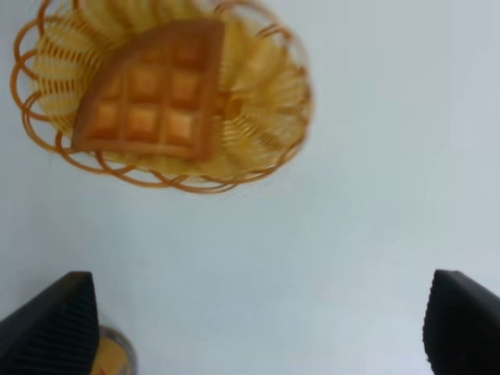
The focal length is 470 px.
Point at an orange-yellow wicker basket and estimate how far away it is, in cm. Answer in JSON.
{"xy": [258, 117], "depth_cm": 31.5}
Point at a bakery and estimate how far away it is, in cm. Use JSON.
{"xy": [155, 92], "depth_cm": 27.2}
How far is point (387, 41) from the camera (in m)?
0.32
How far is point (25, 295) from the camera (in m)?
0.34
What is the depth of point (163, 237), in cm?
33.9
